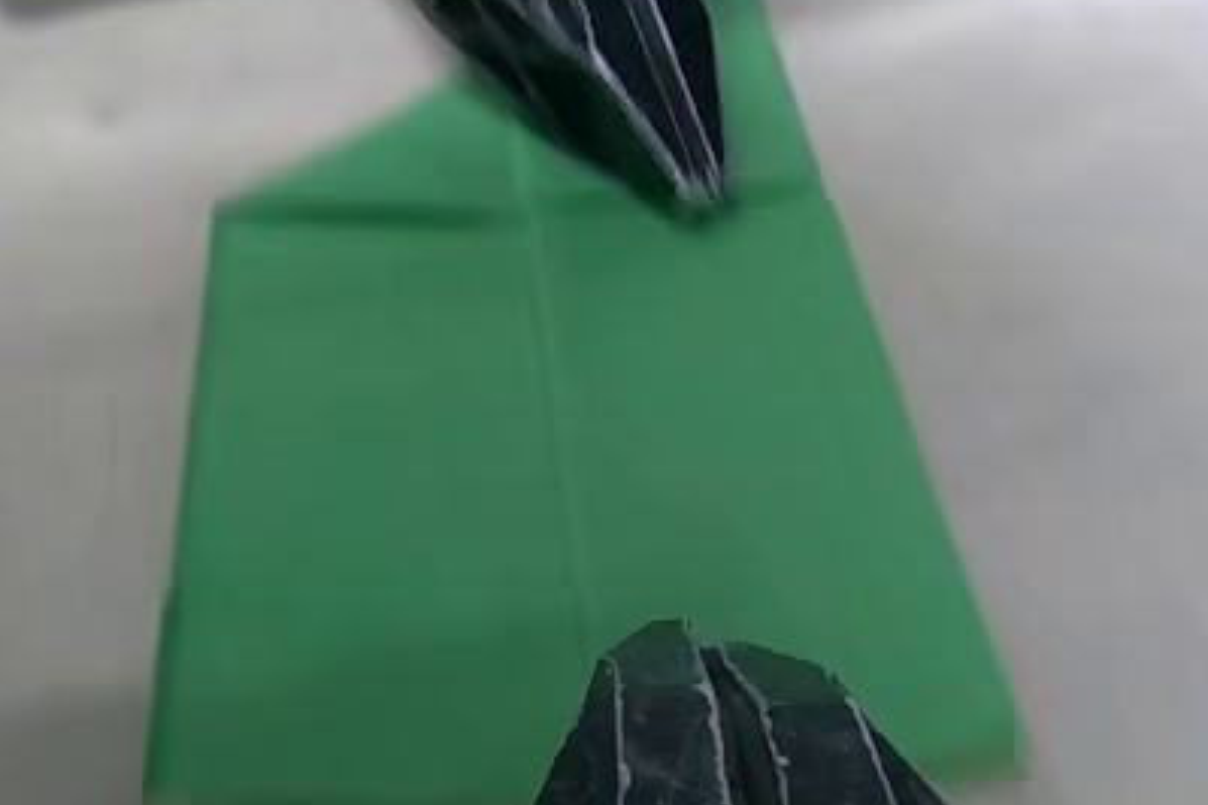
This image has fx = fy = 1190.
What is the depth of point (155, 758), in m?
0.098
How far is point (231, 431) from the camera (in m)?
0.119
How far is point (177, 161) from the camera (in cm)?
13.8
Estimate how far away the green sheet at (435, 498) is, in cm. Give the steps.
Real span ≈ 7.6 cm
Endpoints: (173, 592), (877, 341)
Span in pixels = √((877 − 173)² + (592 − 341)²) = 747 px
Distance from the camera = focal length × real span ÷ span in pixels = 1190 × 7.6 ÷ 747 = 12.1 cm
